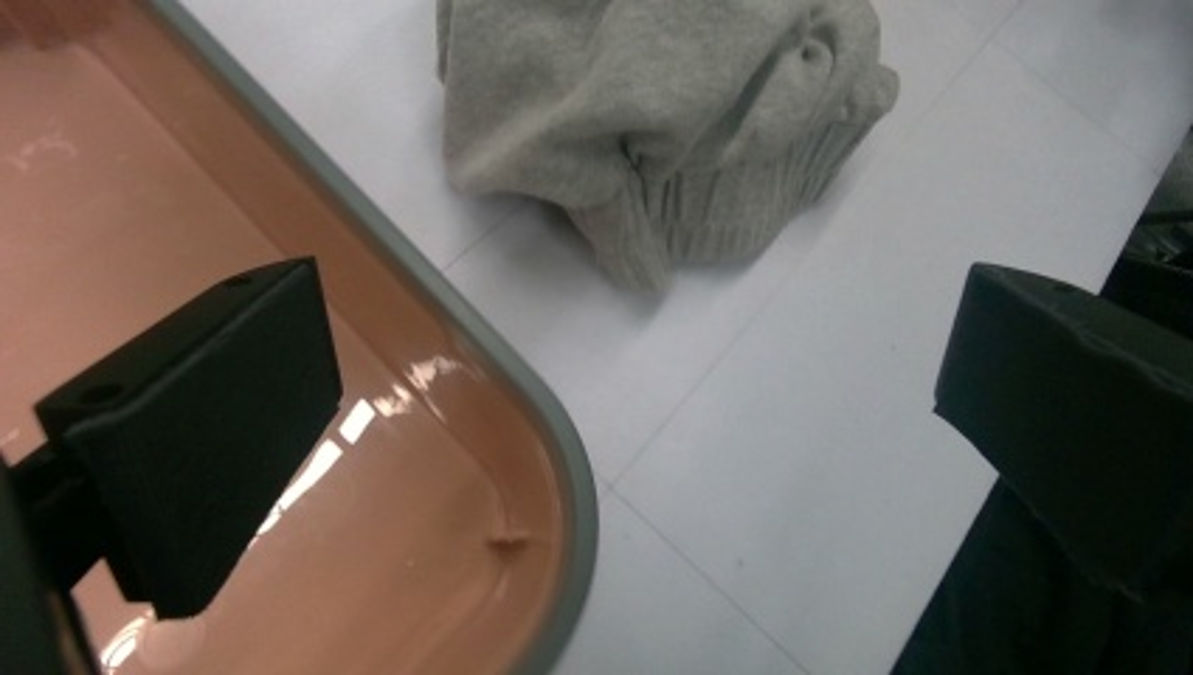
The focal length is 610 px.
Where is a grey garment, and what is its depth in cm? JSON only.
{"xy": [673, 116], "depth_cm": 16.2}
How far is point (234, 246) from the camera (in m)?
0.199
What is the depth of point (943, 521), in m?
0.219
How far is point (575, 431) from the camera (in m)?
0.114
